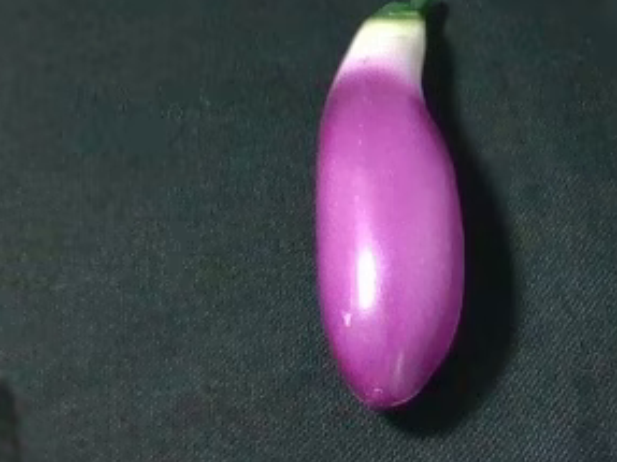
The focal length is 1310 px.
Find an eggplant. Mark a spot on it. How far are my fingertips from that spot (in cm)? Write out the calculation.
Where the fingertips would meet: at (506, 446), depth ≈ 12.0 cm
Eggplant: at (390, 209), depth ≈ 43.6 cm
Forward = object depth − fingertip depth = 43.6 − 12.0 = 31.6 cm
Right of the fingertips ≈ -3.2 cm
Down from the fingertips ≈ 0.0 cm
Distance = √(forward² + right² + down²) = √(31.6² + (-3.2)² + 0.0²) = 31.8 cm
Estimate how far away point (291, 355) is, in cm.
44.6
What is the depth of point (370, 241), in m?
0.43
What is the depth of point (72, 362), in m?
0.45
